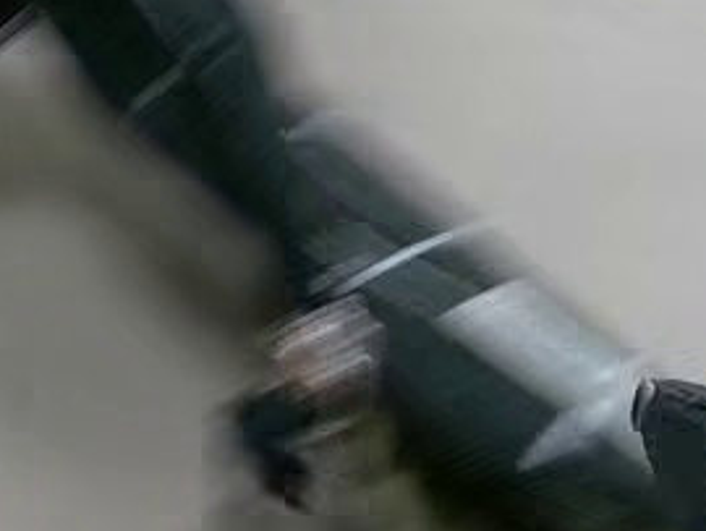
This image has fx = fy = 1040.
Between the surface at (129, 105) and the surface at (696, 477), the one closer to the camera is the surface at (696, 477).
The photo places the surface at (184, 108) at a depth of 16.8 cm.
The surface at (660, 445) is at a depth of 10.7 cm.
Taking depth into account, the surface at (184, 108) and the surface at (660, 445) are 9.5 cm apart.
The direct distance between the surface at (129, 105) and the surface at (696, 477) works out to 11.0 cm.
